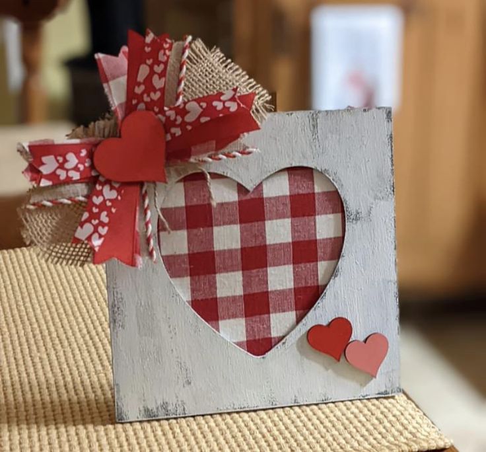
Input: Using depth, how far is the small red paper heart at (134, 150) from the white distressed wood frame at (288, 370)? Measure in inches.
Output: 7.6 inches.
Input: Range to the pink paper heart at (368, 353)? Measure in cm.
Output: 79.6 centimeters.
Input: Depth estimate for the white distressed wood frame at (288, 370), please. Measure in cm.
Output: 79.2 centimeters.
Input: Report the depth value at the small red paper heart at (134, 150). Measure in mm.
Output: 744 millimeters.
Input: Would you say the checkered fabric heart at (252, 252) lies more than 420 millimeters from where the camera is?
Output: Yep.
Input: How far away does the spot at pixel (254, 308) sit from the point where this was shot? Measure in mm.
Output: 784 millimeters.
